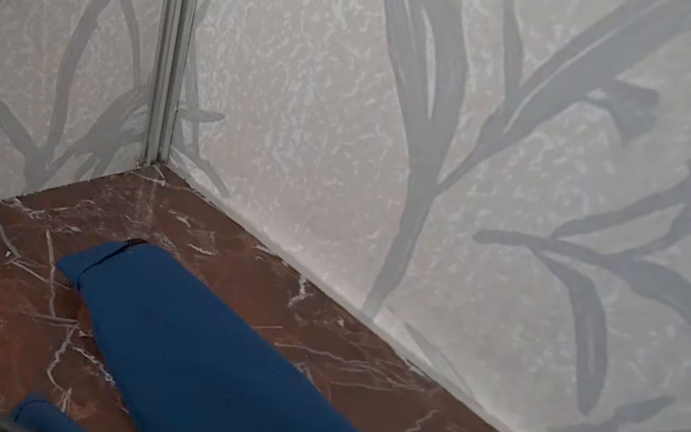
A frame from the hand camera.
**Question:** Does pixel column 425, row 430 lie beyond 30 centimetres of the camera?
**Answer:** yes

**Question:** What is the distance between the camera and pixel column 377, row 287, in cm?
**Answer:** 68.8

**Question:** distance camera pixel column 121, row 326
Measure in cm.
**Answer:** 47.1

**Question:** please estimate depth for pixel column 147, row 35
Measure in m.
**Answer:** 0.752

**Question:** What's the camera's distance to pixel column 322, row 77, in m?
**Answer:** 0.678

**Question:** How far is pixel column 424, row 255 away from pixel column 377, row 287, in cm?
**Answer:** 6.7

